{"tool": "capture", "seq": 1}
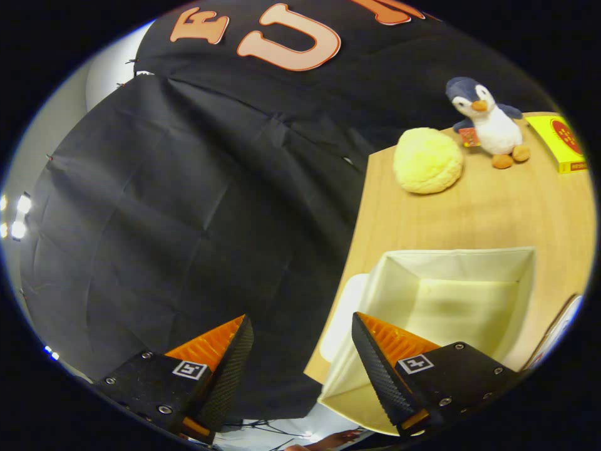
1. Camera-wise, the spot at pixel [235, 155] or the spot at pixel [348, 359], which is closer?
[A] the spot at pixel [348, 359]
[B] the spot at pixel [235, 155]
A
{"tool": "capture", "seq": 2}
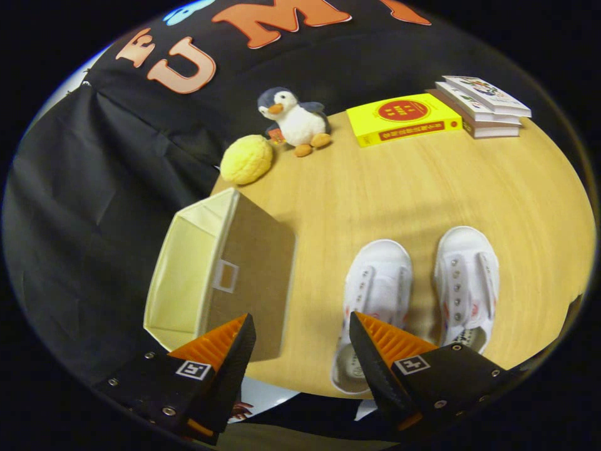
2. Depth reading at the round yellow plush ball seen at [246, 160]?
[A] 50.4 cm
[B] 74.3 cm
A
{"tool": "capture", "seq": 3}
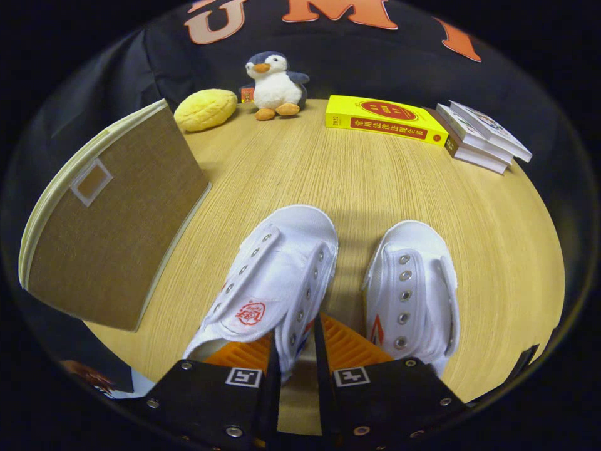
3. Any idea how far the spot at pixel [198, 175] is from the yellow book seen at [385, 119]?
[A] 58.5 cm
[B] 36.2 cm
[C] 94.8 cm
B
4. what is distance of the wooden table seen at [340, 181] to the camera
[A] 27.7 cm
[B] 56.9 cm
A
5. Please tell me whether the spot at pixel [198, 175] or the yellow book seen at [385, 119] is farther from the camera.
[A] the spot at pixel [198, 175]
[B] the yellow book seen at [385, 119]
B
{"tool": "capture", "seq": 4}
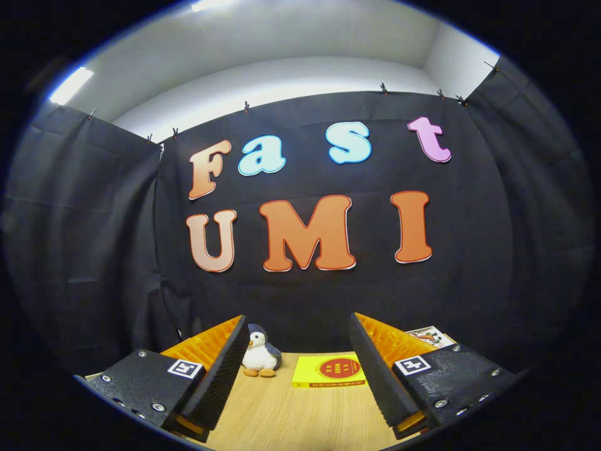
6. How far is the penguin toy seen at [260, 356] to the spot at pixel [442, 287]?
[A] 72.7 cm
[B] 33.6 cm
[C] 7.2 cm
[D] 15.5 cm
A
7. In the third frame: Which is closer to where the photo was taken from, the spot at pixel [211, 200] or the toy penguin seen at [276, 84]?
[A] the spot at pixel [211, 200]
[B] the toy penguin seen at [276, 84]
A
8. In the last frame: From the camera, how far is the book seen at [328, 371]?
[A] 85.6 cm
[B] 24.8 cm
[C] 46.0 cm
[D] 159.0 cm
C
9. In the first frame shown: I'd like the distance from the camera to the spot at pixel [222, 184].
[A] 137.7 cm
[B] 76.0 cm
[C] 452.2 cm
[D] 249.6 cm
B
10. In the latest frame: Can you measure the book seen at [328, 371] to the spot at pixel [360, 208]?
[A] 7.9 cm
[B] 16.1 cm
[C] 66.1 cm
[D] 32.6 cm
C
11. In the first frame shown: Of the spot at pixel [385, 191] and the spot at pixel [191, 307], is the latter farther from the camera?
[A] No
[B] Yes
B
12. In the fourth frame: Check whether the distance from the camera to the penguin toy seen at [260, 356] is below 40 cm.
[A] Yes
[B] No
B
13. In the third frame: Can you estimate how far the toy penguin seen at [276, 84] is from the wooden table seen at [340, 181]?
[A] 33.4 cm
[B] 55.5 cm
A
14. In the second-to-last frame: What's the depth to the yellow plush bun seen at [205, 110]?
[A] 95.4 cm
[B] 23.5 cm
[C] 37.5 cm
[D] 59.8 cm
C
